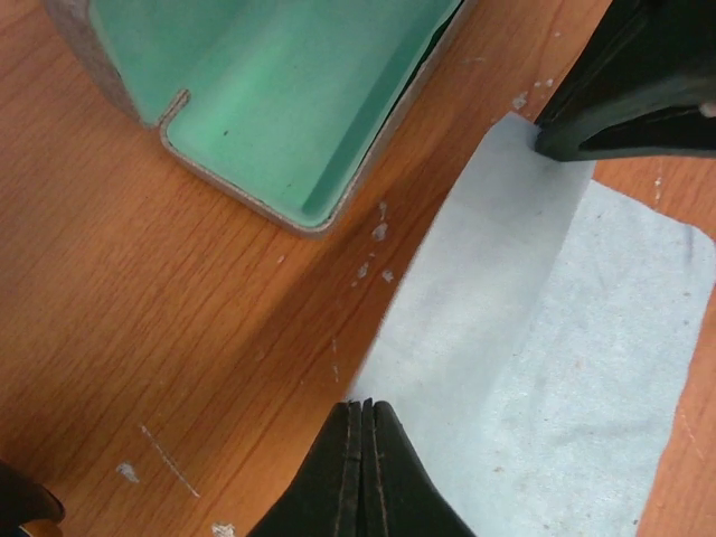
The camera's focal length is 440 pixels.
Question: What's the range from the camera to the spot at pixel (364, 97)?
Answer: 171 mm

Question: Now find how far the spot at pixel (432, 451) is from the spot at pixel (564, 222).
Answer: 94 mm

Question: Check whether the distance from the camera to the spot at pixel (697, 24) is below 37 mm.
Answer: No

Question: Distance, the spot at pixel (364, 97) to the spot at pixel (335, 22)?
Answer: 36 mm

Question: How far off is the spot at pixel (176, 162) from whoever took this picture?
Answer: 160 mm

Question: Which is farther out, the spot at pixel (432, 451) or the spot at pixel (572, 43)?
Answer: The spot at pixel (572, 43)

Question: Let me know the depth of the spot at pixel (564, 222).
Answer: 159 mm

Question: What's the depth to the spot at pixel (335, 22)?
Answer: 176 mm

